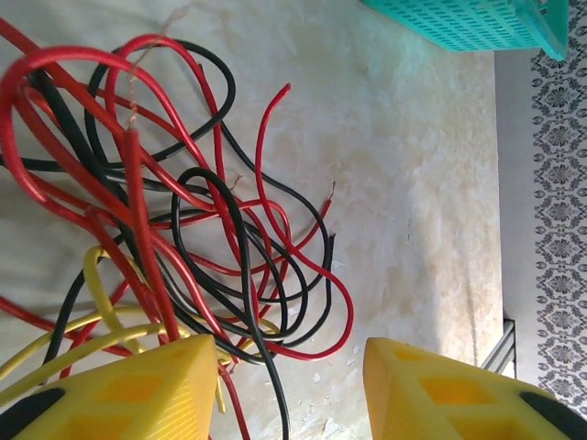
the teal basket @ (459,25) distance (gripper tips): 31.2 centimeters
